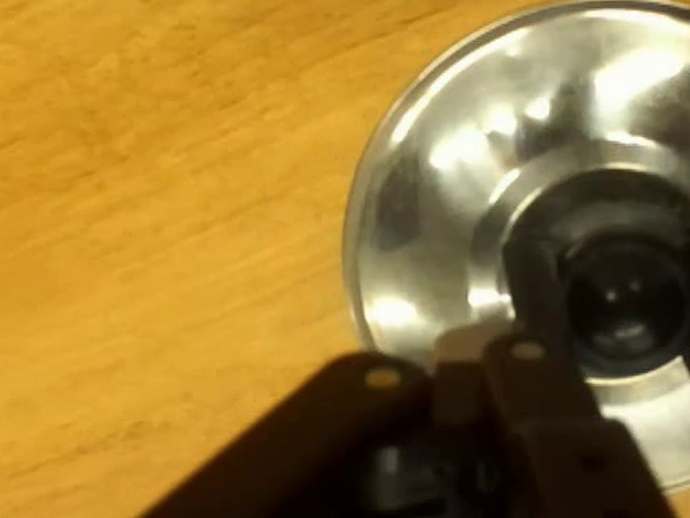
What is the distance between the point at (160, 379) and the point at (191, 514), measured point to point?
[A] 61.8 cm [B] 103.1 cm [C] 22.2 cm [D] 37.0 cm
[C] 22.2 cm

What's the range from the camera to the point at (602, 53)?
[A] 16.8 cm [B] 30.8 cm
[A] 16.8 cm

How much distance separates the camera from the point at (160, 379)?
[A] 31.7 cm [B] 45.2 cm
[A] 31.7 cm

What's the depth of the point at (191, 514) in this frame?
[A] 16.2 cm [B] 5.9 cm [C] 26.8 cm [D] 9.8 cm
[D] 9.8 cm

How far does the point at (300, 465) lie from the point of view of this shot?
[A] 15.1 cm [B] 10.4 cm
[B] 10.4 cm

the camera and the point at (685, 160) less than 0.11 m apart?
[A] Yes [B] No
[B] No

